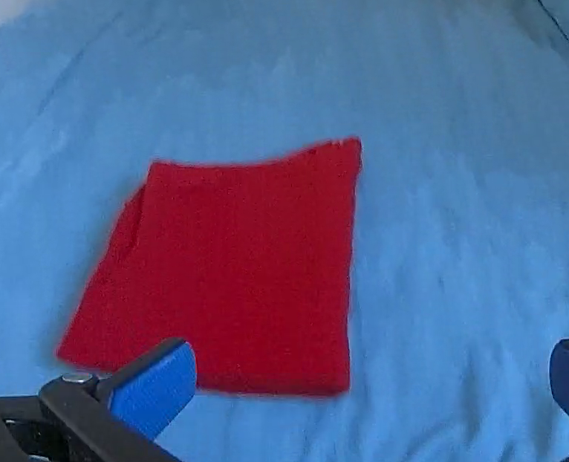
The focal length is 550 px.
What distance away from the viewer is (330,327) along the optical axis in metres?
0.41

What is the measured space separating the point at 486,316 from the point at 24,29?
1.09 metres

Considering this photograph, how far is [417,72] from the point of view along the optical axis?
733 mm

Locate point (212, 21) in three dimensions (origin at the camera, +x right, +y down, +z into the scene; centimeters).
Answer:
(-14.4, -38.6, 97.3)

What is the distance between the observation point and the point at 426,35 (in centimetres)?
82.5

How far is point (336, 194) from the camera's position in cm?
51.1

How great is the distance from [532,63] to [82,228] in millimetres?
638

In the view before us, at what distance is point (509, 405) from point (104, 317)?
322 mm

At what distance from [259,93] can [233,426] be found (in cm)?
48.3

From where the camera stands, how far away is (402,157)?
591 mm

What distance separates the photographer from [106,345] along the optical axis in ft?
1.36

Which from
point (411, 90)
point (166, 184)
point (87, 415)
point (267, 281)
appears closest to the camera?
point (87, 415)

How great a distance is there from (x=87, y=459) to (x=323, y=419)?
0.32 metres

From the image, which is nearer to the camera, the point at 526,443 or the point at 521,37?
the point at 526,443

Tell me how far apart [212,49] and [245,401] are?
64.6cm

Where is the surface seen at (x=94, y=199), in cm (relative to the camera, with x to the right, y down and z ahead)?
(-21.5, -3.4, 59.6)

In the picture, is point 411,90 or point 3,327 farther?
point 411,90

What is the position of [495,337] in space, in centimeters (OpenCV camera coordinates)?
(16.2, 8.4, 40.2)

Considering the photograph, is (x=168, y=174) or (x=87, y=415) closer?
(x=87, y=415)

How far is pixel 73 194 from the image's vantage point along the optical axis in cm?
61.0

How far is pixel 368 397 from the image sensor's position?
380 mm

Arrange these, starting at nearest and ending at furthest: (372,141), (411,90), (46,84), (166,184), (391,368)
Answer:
(391,368)
(166,184)
(372,141)
(411,90)
(46,84)

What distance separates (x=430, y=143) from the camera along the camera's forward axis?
60.2cm
